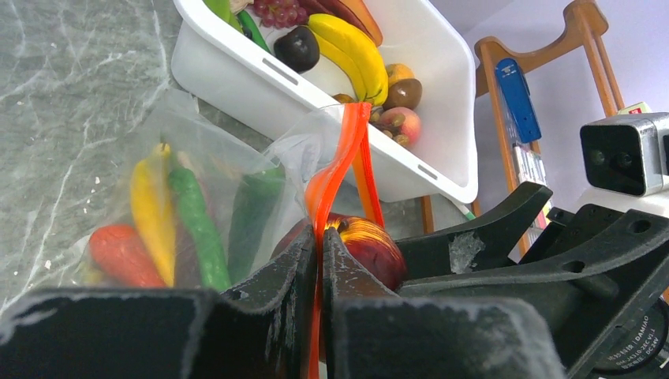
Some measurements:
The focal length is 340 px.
straight-line distance pixel (189, 283) to pixel (637, 223) (cm): 33
pixel (552, 267) depth estimate (cm): 15
distance between pixel (400, 102) and pixel (552, 267) (cm): 48
